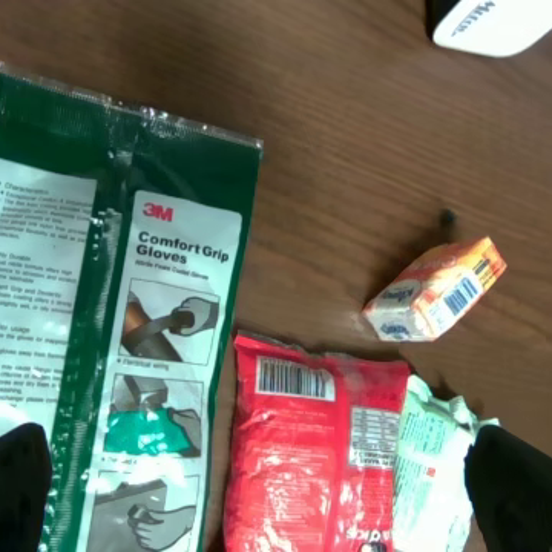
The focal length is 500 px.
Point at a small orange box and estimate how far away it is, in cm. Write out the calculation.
Position in the image: (443, 282)
Edge pixels: (382, 339), (490, 241)
Span in pixels = √((490 − 382)² + (339 − 241)²) = 146 px
Actual span ≈ 8.6 cm
Distance from the camera = focal length × actual span / span in pixels = 500 × 8.6 / 146 = 29.5 cm
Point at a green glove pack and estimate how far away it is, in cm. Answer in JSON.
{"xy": [114, 197], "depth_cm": 25.5}
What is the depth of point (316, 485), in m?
0.261
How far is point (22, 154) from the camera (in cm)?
24.2
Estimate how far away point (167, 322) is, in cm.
25.8
